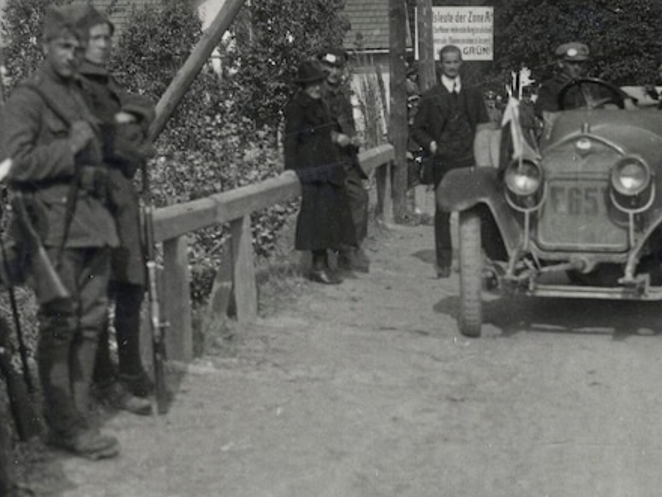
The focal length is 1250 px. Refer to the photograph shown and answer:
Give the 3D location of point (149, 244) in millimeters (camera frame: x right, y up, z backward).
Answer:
(-821, 18, -5684)

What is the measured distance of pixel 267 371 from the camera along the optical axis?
675cm

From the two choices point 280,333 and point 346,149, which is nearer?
point 280,333

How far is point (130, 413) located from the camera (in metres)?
5.72

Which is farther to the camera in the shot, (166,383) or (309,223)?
(309,223)

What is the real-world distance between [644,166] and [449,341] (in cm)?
159

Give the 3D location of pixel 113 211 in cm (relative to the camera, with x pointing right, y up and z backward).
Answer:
(-93, 16, -539)

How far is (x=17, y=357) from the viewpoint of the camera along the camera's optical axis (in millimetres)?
6079

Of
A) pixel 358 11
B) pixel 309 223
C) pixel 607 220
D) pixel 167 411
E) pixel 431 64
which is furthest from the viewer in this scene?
pixel 358 11

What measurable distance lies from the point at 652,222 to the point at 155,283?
125 inches

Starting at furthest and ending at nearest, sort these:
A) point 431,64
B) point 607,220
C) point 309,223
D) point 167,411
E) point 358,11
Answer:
point 358,11 > point 431,64 > point 309,223 > point 607,220 > point 167,411

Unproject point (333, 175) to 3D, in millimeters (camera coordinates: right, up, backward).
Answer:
(18, 553, -9445)

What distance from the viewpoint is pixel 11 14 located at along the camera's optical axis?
23.9ft

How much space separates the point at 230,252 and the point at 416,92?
44.0 ft

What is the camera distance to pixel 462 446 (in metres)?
5.43

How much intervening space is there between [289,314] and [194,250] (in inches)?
60.8

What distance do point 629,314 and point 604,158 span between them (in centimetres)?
130

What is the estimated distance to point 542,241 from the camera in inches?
303

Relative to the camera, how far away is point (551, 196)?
771 centimetres

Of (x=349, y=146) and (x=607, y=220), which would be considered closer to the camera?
(x=607, y=220)

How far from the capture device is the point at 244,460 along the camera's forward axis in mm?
5199

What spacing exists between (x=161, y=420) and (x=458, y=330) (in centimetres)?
282

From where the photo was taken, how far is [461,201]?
7.90 metres
